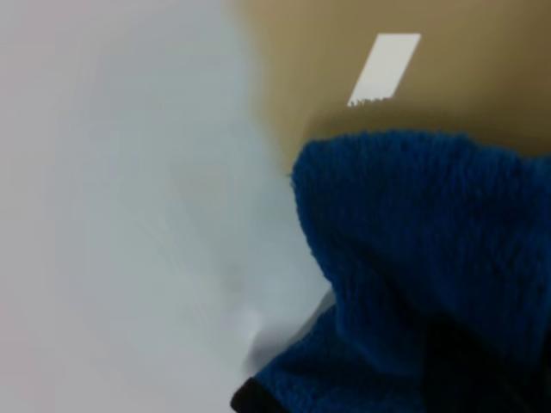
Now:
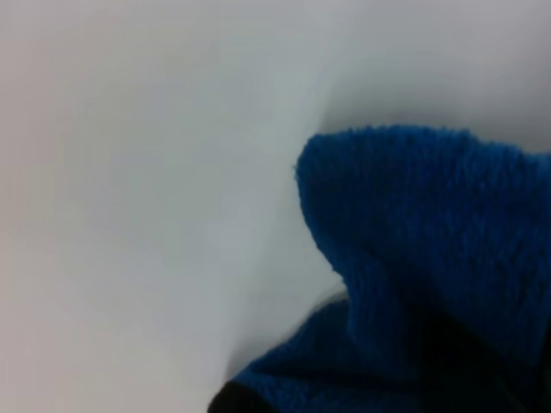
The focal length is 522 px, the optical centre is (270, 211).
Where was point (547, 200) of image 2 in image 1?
moved
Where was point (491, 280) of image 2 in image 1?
moved
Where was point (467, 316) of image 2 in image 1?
moved
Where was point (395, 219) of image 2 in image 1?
moved
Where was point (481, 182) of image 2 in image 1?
moved
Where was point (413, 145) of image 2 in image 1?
moved
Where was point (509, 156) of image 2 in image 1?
moved
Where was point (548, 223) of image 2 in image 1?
moved
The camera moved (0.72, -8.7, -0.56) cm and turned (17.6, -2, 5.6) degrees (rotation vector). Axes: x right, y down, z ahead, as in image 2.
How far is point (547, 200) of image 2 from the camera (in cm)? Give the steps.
Match in image 1: it moved, so can't triangulate
Estimated depth ≈ 10.6 cm
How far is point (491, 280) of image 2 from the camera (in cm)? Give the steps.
Match in image 1: it moved, so can't triangulate
Estimated depth ≈ 11.0 cm
